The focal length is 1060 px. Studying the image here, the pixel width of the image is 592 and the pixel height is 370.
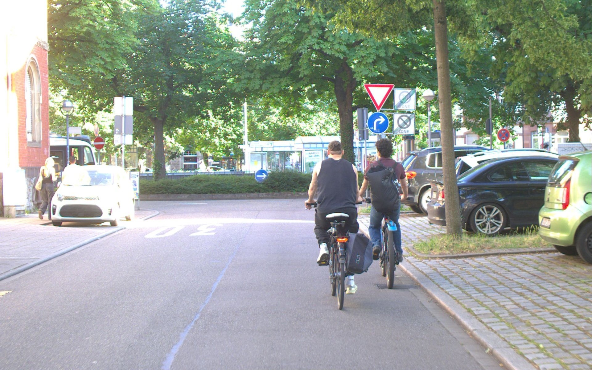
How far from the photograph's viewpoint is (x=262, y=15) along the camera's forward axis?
4321 centimetres

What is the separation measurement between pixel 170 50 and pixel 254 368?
38734 millimetres

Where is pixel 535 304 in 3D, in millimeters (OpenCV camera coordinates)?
(2430, 1229, 10633)

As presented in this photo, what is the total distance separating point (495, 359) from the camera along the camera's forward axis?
8.29 metres

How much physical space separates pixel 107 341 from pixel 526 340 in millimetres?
3540

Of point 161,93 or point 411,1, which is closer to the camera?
point 411,1

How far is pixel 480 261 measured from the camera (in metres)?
14.8

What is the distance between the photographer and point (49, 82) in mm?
33328

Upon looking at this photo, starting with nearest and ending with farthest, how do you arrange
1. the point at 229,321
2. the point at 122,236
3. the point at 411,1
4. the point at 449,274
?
the point at 229,321
the point at 449,274
the point at 411,1
the point at 122,236

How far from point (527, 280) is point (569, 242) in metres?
1.22

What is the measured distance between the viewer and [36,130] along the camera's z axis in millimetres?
31507

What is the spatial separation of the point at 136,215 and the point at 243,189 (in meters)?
17.8

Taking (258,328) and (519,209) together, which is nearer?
(258,328)

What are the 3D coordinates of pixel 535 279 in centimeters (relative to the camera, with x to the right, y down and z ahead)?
(286, 115, 1250)

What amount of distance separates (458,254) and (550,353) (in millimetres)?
7576

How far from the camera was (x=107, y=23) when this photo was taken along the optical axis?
3912 cm

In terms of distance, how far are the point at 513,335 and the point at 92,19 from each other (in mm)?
34084

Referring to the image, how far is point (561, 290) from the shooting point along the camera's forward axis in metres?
11.5

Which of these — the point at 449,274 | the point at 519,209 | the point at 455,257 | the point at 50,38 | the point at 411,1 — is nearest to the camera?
the point at 449,274

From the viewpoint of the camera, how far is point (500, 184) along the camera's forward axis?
60.9ft

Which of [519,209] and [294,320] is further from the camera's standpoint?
[519,209]

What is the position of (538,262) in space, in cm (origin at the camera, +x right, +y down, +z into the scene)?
(328, 108, 1417)

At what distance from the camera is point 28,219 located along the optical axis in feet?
89.8
